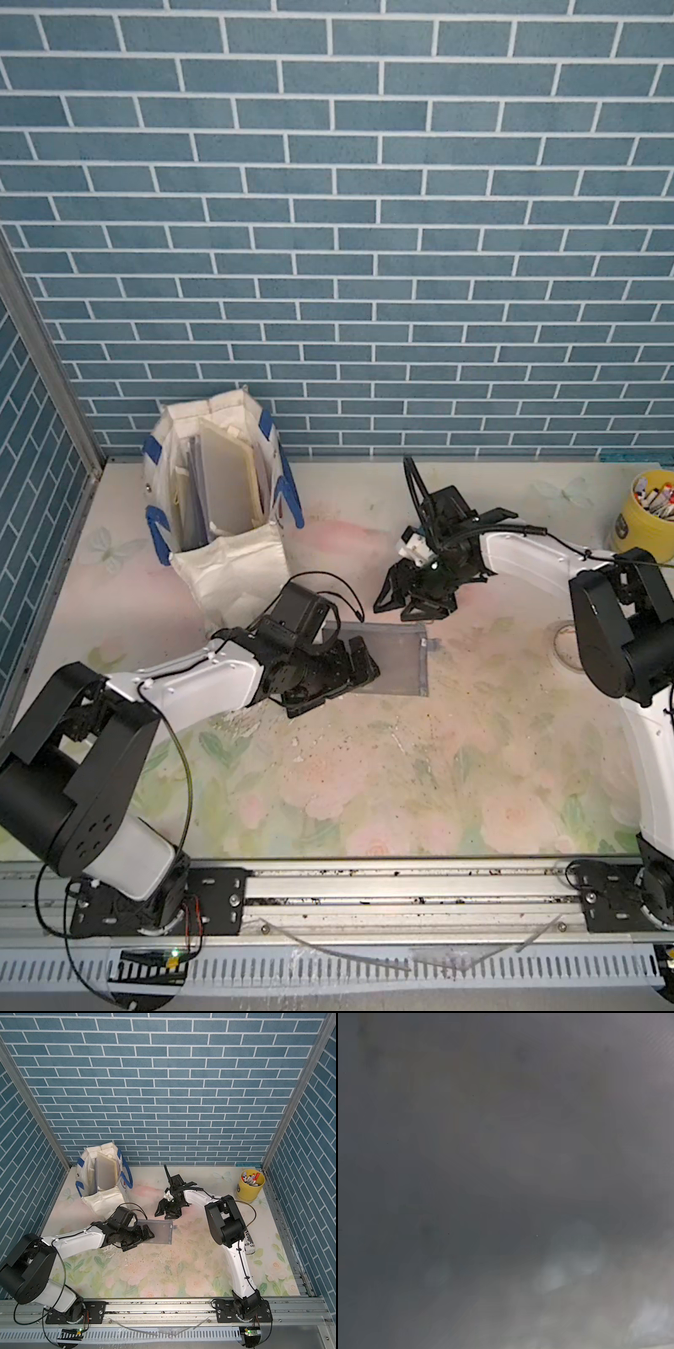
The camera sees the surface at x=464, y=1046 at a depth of 9cm.
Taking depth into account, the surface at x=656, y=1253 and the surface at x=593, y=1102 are 5cm apart.
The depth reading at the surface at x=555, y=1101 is 9cm.
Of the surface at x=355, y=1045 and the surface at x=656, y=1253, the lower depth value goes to the surface at x=355, y=1045.
